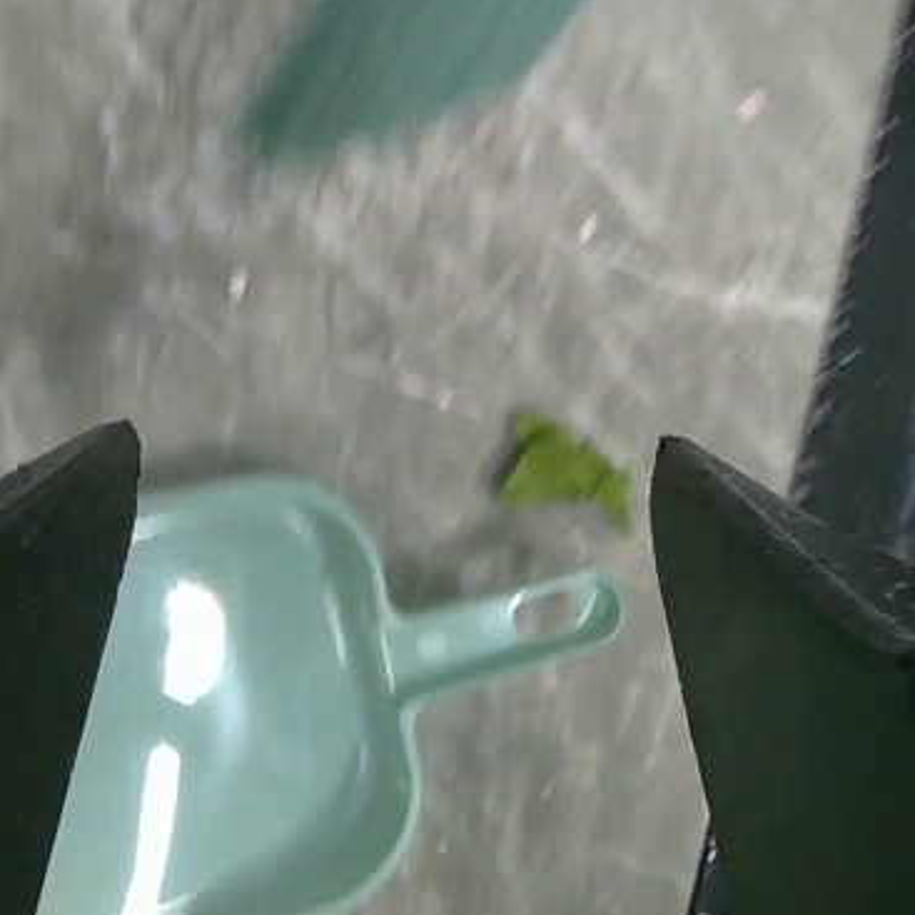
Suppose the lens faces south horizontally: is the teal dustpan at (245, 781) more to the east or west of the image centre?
east

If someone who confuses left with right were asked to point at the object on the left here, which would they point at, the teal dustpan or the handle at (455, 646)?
the handle

